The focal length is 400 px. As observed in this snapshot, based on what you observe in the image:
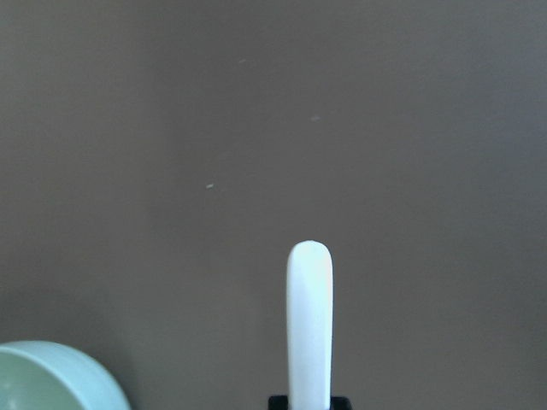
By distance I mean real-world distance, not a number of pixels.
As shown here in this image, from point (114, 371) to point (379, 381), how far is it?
17.3cm

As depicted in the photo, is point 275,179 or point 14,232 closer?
point 275,179

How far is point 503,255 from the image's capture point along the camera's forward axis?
0.669 feet

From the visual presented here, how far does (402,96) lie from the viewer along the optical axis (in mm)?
216

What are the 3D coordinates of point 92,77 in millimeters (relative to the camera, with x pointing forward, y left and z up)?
(268, 123, 86)

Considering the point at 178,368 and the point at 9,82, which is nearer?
the point at 178,368

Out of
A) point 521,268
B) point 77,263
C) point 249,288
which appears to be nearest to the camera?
point 521,268

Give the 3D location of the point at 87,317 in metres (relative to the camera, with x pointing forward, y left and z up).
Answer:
(0.272, 0.129, -0.078)

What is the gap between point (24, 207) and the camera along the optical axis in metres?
0.29

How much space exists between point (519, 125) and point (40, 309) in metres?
0.33

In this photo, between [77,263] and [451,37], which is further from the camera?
[77,263]

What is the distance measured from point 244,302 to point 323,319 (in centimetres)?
11.2

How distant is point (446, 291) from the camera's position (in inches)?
8.31

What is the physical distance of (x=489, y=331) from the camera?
0.21 m

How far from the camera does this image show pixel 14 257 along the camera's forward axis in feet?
0.95

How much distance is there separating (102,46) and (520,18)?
24.9cm

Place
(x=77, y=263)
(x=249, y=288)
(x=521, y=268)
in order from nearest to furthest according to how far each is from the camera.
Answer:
(x=521, y=268), (x=249, y=288), (x=77, y=263)

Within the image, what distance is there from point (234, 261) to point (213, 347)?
56 mm

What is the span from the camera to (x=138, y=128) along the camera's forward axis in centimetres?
25.9

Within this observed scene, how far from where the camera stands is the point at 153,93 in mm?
256

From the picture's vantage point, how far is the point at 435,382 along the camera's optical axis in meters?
0.21

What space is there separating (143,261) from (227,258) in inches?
2.35

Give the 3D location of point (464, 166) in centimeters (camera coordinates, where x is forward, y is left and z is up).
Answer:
(20.8, -10.0, 2.0)
